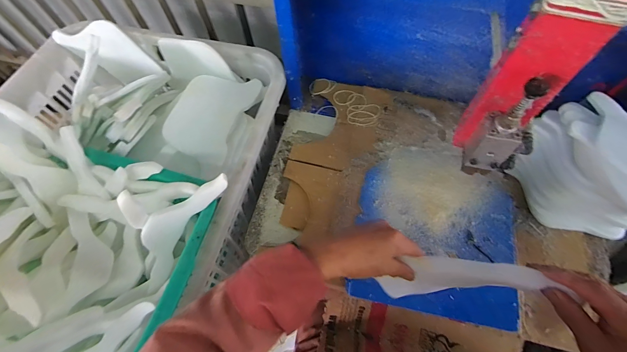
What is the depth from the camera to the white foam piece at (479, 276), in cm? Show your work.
Opposite edges: (375, 280), (566, 286)
True span parallel to the image plane ≈ 25.0 cm
Apparent span = sqrt((566 - 375)^2 + (286 - 280)^2) = 191 px
Focal length ≈ 300 px
Distance from the camera = focal length * true span / apparent span = 300 * 25.0 / 191 = 39.3 cm
